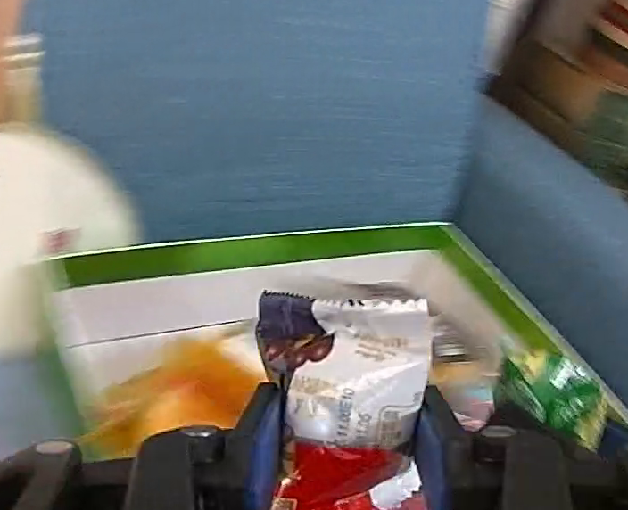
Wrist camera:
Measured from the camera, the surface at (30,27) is 29 centimetres away.
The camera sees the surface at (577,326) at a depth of 41 centimetres.
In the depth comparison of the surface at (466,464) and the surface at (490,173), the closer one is the surface at (466,464).
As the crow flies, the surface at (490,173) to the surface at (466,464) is 39 centimetres.
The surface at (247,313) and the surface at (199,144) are 11 centimetres apart.
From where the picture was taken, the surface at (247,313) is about 42 centimetres away.
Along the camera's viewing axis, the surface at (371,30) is 40 centimetres out.
